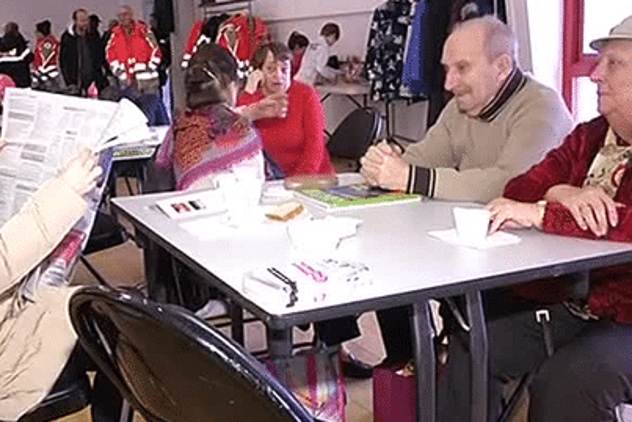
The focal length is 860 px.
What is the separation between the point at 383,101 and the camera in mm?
2209

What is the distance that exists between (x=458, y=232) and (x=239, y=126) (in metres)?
1.01

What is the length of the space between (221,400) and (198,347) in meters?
0.13

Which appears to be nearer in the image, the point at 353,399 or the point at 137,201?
the point at 137,201

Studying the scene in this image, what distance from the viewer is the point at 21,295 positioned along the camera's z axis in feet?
5.66

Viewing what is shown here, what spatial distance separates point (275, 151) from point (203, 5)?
215cm

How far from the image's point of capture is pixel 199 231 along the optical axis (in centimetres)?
181

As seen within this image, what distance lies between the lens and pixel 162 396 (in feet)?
4.08

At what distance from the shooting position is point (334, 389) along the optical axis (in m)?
2.15

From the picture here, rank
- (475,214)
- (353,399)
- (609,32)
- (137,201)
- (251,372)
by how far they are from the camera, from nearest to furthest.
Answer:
(251,372) → (609,32) → (475,214) → (137,201) → (353,399)

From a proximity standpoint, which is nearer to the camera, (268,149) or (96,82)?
(96,82)

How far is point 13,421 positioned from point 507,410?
1179mm

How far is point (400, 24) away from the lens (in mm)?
1599

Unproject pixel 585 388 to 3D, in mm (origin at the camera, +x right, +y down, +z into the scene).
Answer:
(518, 341, 1690)

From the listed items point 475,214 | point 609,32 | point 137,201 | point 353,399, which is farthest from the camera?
point 353,399

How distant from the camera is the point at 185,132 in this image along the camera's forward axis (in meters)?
2.44

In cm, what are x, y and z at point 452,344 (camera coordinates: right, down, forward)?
(32, 32, 207)

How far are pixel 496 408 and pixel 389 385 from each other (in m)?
0.26

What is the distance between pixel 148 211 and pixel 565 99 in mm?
989

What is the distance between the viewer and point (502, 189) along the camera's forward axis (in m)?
2.07

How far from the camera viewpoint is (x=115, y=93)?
4.28ft

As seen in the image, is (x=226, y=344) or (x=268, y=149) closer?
(x=226, y=344)

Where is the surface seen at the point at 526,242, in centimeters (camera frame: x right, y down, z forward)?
(40, 6, 167)
